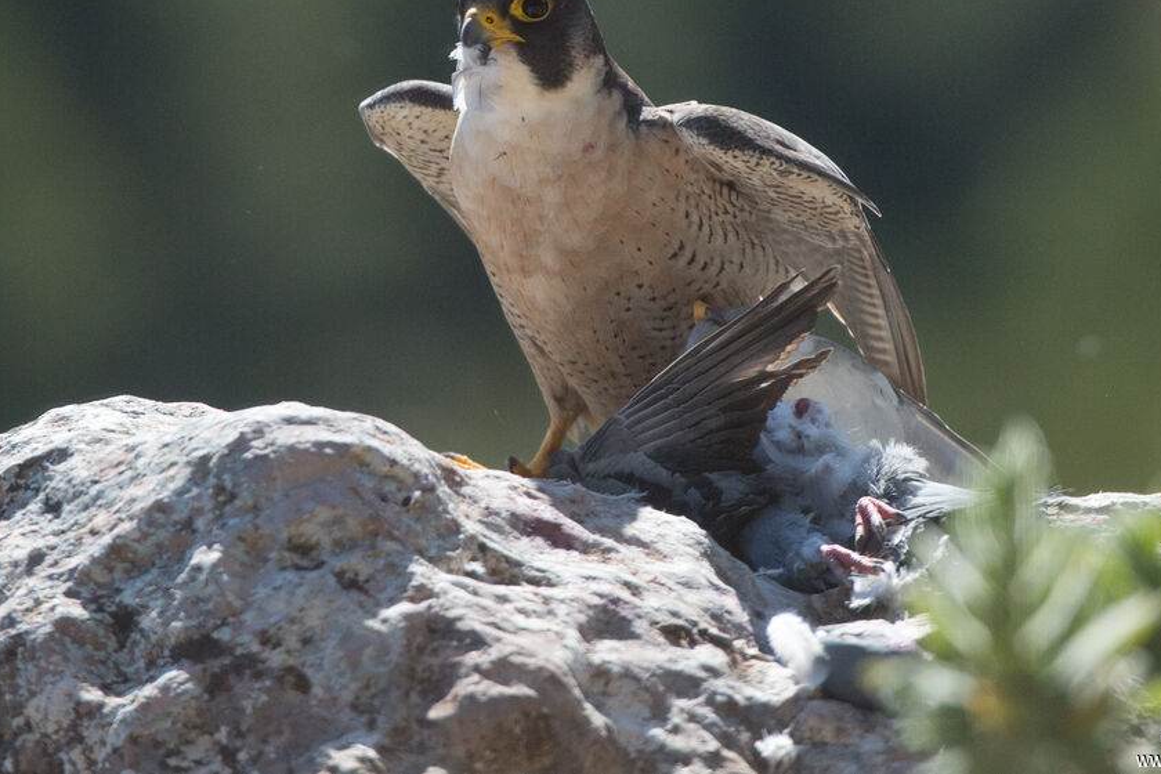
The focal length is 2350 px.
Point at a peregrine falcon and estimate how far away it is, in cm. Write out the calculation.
Pixel: (619, 198)
Edge pixels: (398, 83), (921, 384)
Size in pixels = √((921 - 398)² + (384 - 83)²) = 603 px
Real size ≈ 29.0 cm
Distance = focal length × real size / size in pixels = 2350 × 29.0 / 603 = 113.0 cm
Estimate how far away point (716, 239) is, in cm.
115.1
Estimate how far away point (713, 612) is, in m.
0.767
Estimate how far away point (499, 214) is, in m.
1.122
